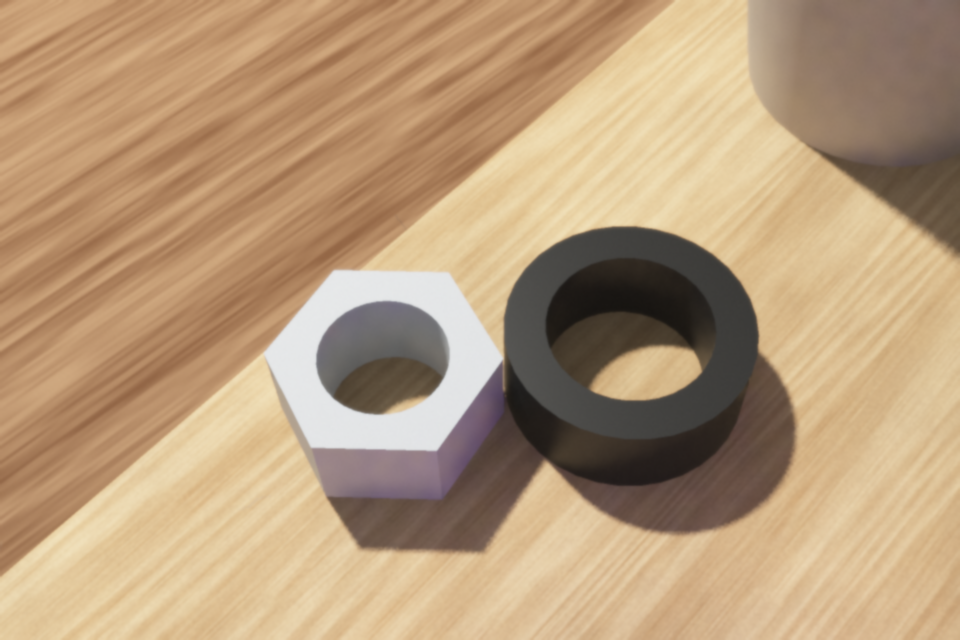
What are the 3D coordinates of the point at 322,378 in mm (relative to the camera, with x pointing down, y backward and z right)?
(11, -234, -30)

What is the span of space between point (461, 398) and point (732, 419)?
0.05m

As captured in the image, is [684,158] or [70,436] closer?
[70,436]

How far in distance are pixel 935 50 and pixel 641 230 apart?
0.07 m

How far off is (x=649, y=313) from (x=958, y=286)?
6.6cm

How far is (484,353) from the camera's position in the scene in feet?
0.74

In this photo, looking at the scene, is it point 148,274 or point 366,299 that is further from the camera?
point 148,274

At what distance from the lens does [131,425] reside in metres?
0.24

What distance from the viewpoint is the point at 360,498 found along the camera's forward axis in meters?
0.23

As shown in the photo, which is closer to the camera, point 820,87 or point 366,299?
point 366,299

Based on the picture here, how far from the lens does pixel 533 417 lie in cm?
22.8

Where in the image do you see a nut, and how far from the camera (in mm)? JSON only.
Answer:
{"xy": [366, 334], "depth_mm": 241}

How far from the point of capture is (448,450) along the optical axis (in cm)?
22.1

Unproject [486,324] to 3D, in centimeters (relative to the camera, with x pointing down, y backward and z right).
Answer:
(0.1, -25.3, 0.1)

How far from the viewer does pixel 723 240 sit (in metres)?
0.26

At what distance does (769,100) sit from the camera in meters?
0.28

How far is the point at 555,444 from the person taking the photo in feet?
0.75

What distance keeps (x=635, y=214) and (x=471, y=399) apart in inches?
2.79
